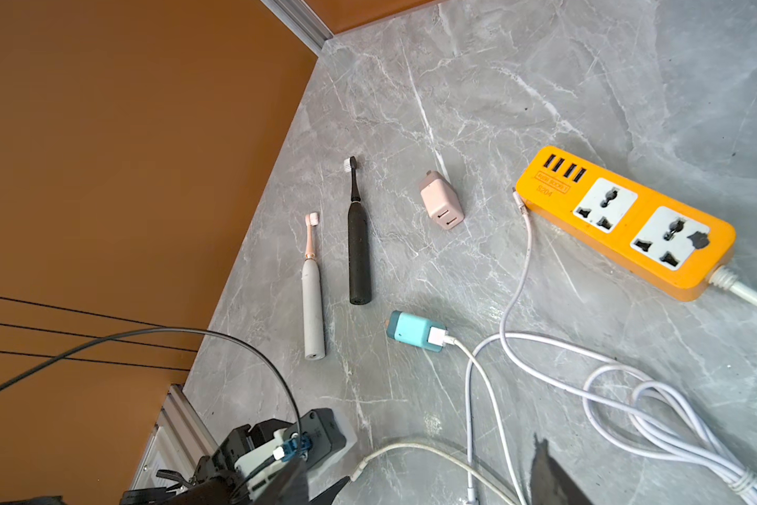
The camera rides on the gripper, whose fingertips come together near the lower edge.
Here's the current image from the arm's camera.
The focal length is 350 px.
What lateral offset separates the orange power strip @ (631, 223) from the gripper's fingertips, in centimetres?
15.2 cm right

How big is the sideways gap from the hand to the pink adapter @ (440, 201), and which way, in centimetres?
1.6 cm right

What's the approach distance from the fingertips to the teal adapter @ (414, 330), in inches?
8.9 in

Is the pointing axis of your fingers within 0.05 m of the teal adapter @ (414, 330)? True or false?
false

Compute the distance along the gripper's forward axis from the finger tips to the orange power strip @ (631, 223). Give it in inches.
7.3 in

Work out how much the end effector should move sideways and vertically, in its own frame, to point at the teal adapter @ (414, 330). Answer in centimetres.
1.0 cm left / 11.2 cm down

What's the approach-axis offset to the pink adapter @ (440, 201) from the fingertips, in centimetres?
29.2 cm

